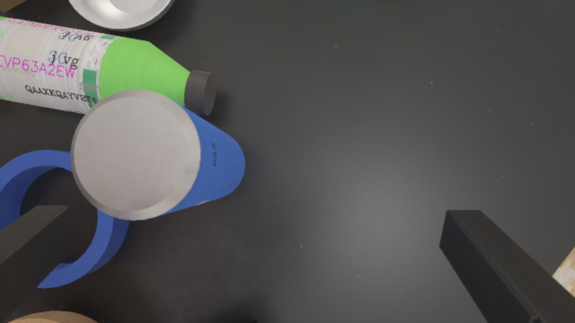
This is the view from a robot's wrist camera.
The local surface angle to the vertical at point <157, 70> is 58°.
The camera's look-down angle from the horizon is 87°.
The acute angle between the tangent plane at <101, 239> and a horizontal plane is 0°.
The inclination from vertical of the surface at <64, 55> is 83°.
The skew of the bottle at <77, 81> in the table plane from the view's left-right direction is 10°.
